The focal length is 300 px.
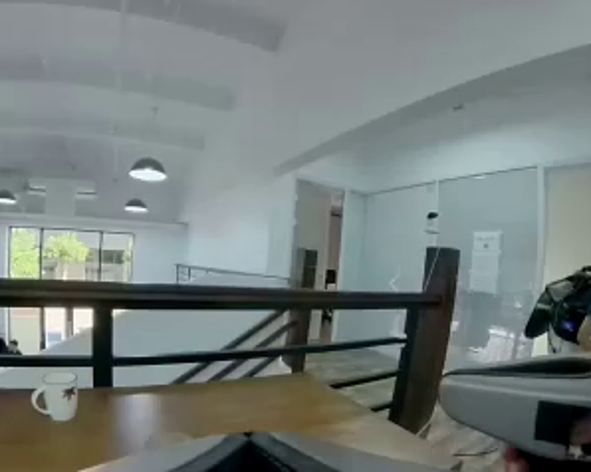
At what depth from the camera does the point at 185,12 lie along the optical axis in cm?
264.5

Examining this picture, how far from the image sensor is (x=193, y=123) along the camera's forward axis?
4.372 metres

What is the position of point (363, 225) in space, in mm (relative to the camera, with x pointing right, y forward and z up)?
(1079, 4820, 184)

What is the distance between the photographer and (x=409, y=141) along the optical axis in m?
4.137

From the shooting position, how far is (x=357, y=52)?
233.9 cm

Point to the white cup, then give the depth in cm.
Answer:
[54, 403], 43.6 cm

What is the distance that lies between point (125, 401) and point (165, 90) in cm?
405.7

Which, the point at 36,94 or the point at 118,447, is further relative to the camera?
the point at 36,94

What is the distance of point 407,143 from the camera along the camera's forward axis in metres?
4.171

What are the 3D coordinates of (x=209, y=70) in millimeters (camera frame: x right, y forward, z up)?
(-1004, 3533, 2122)

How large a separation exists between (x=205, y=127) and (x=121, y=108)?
4.220 ft

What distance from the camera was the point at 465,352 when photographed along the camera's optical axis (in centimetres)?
343.1

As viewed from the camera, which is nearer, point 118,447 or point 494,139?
point 118,447

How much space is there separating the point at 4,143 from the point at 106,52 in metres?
2.504

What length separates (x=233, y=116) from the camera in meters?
4.142

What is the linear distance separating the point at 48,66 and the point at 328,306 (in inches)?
158.73

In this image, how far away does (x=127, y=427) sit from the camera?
1.596 feet

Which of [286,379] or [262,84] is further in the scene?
[262,84]
